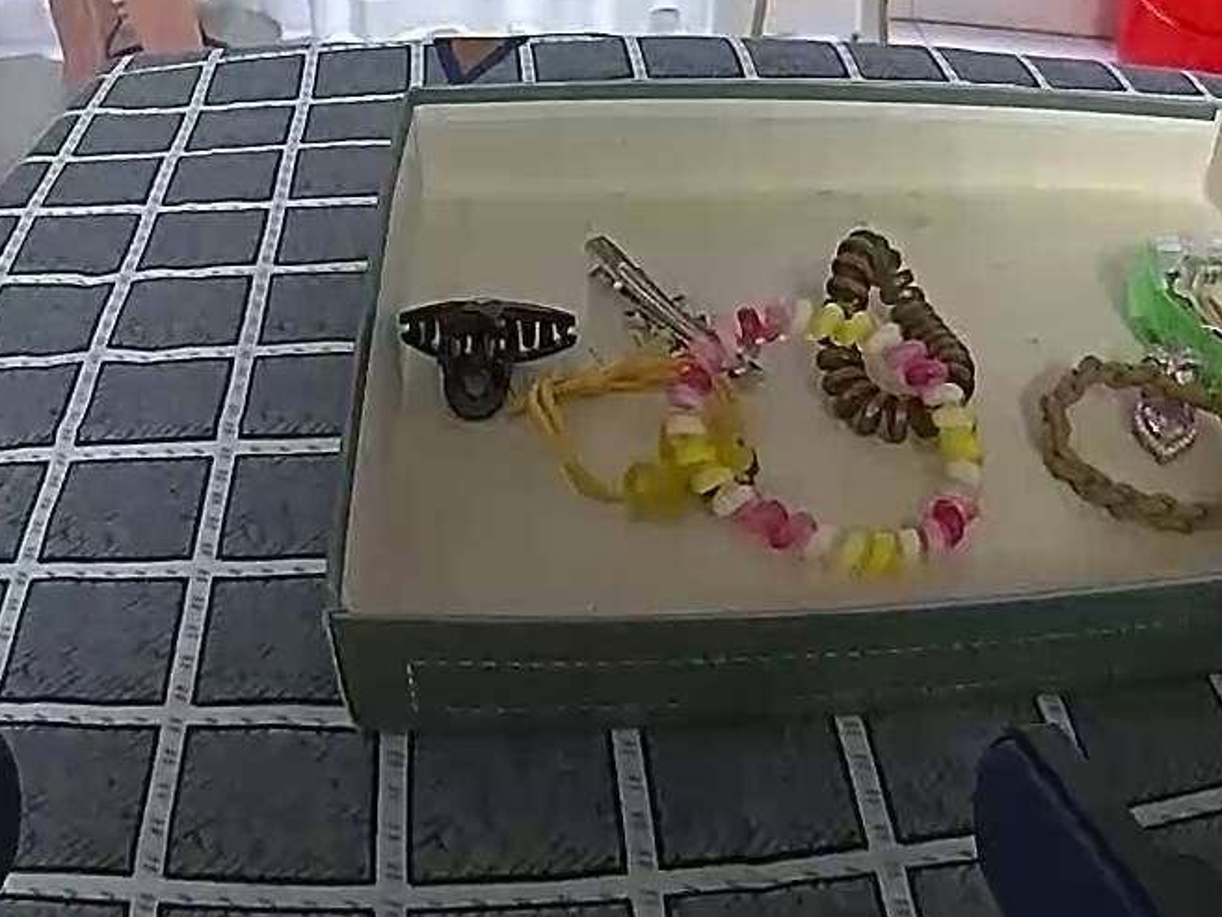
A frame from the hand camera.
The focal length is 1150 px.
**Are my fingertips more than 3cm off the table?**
yes

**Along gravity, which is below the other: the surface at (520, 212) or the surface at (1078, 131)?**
The one that's lower is the surface at (520, 212).

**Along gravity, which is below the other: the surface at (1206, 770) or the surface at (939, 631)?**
Of the surface at (1206, 770) and the surface at (939, 631), the surface at (1206, 770) is lower.

